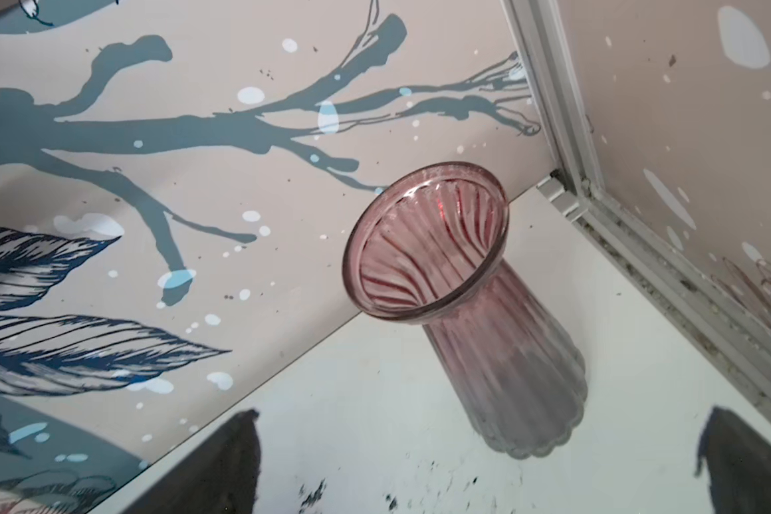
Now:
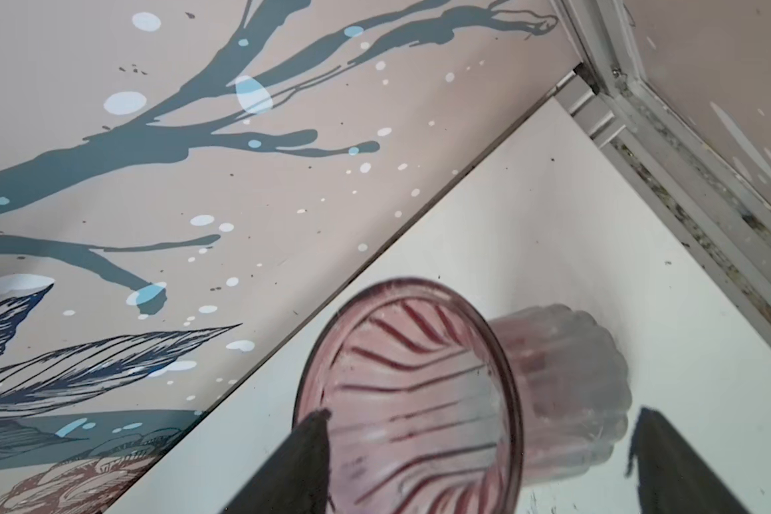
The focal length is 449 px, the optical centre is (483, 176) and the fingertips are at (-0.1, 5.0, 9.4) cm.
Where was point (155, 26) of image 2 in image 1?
[293, 49]
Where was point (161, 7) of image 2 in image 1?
[300, 39]
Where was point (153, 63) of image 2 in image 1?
[280, 73]
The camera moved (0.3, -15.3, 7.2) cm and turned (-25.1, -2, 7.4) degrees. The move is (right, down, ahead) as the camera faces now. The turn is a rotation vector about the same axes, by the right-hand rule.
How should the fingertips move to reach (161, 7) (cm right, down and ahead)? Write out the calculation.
In image 1: (300, 39)
Lens distortion: small
With the camera's turn undone = (300, 39) rotated by (25.1, 2, -7.4) degrees = (237, -189)
Parallax in y = -189 - 7 = -196 px
Pixels from centre = -189 - 176 = -365 px
Depth = (focal length · move down - pixels from centre · move ahead) / parallax = (449 · (-15.3) - (-365) · 7.2) / (-196) = (-6869.7 - (-2628)) / (-196) = -4241.7 / (-196) = 21.6 cm
Right of the camera ≈ -15.6 cm
Down from the camera ≈ -7.7 cm
Offset = (right, down, depth) - fingertips = (-15.6, -7.7, 21.6) - (-0.1, 5.0, 9.4) = (-15.5, -12.7, 12.2) cm
Would the fingertips close on that exact spot? no
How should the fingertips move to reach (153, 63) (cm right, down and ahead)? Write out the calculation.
In image 1: (280, 73)
Lens distortion: small
With the camera's turn undone = (280, 73) rotated by (25.1, 2, -7.4) degrees = (229, -134)
Parallax in y = -134 - 63 = -197 px
Pixels from centre = -134 - 176 = -310 px
Depth = (focal length · move down - pixels from centre · move ahead) / parallax = (449 · (-15.3) - (-310) · 7.2) / (-197) = (-6869.7 - (-2232)) / (-197) = -4637.7 / (-197) = 23.5 cm
Right of the camera ≈ -17.3 cm
Down from the camera ≈ -5.6 cm
Offset = (right, down, depth) - fingertips = (-17.3, -5.6, 23.5) - (-0.1, 5.0, 9.4) = (-17.2, -10.6, 14.1) cm
Would the fingertips close on that exact spot? no
